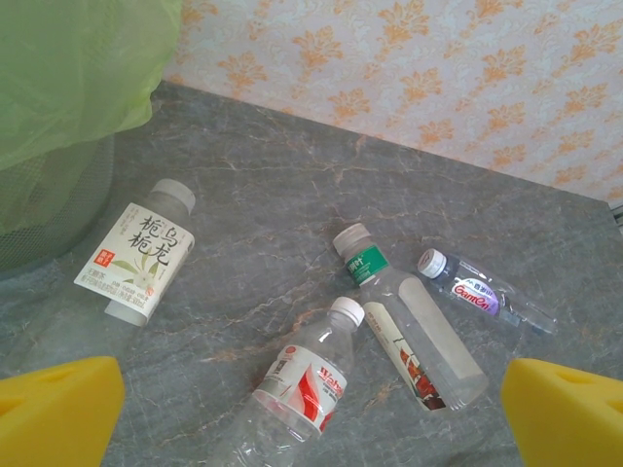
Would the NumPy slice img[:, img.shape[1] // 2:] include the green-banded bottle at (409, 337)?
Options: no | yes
yes
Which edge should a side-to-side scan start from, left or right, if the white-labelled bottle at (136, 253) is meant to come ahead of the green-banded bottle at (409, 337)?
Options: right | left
left
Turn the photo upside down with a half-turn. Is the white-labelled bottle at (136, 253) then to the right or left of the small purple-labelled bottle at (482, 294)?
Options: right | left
right
